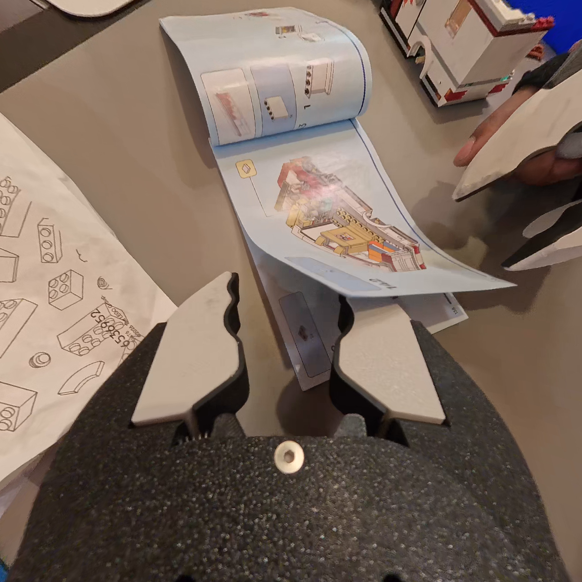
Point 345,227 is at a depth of 18.4 cm.
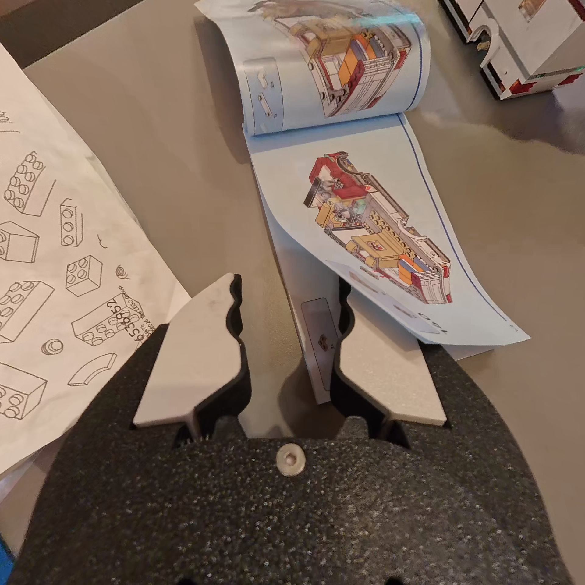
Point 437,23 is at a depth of 22.8 cm.
